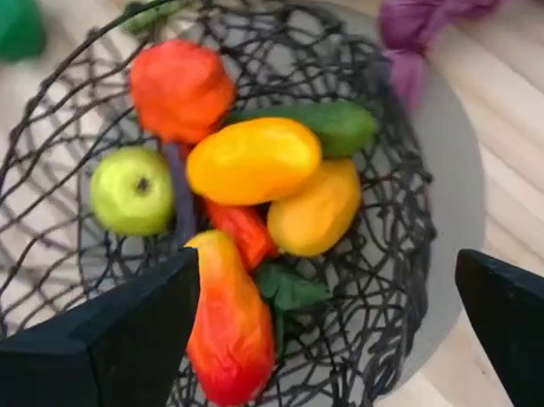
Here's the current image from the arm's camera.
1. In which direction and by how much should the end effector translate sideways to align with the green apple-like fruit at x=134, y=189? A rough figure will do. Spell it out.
five inches left
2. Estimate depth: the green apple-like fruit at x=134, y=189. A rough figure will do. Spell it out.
eleven inches
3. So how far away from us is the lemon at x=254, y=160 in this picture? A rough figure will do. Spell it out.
nine inches
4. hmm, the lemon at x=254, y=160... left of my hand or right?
left
